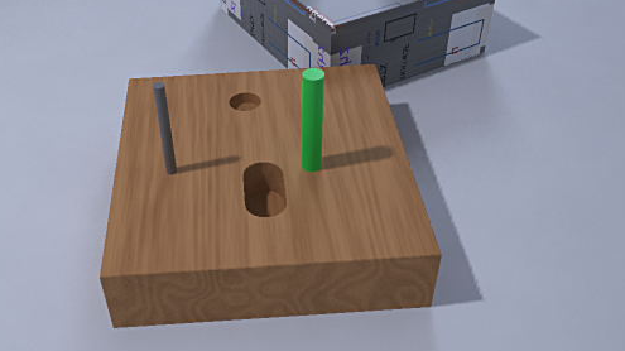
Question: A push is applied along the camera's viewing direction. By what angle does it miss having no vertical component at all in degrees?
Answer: 40

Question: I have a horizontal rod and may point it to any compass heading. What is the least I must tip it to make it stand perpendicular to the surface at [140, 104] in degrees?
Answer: 90

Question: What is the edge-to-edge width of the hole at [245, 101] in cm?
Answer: 2.2

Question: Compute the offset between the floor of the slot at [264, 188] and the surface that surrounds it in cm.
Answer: 2.3

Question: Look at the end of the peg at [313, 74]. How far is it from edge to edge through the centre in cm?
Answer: 1.2

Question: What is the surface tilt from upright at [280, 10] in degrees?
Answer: 0

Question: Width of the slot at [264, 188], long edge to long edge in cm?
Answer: 2.4

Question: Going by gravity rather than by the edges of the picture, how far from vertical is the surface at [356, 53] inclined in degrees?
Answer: 0

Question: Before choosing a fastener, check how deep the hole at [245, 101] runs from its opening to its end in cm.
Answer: 0.8

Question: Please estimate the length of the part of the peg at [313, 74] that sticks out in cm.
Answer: 6.5

